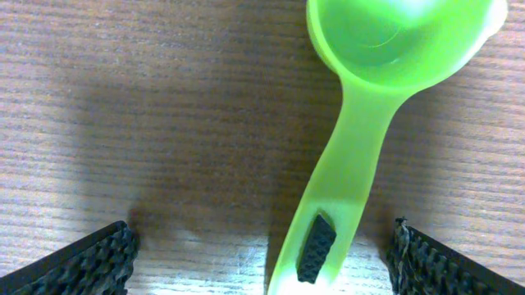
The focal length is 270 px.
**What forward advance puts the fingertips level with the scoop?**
Approximately 20 millimeters.

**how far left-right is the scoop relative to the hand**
Close to 42 millimeters to the right.

